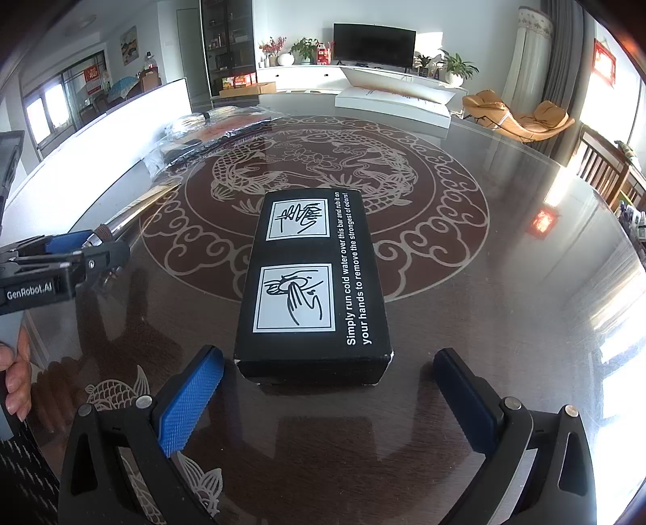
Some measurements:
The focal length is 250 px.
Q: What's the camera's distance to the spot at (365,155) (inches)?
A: 9.5 in
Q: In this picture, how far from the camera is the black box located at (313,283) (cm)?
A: 10.0 cm
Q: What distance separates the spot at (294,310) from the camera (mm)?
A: 93 mm
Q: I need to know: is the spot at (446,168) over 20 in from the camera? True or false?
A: false
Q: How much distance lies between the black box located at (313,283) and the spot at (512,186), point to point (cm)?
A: 29.5 cm
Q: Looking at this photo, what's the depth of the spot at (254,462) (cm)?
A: 8.4 cm
